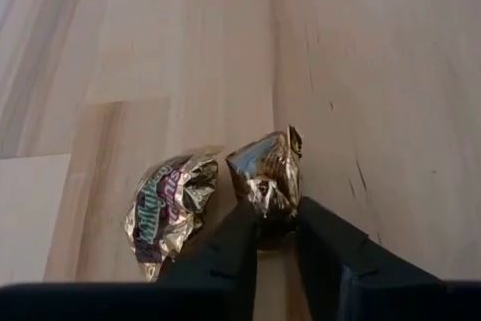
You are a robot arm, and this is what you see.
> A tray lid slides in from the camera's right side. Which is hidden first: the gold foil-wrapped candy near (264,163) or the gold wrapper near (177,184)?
The gold foil-wrapped candy.
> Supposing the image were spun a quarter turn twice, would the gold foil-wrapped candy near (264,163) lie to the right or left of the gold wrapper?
Left.
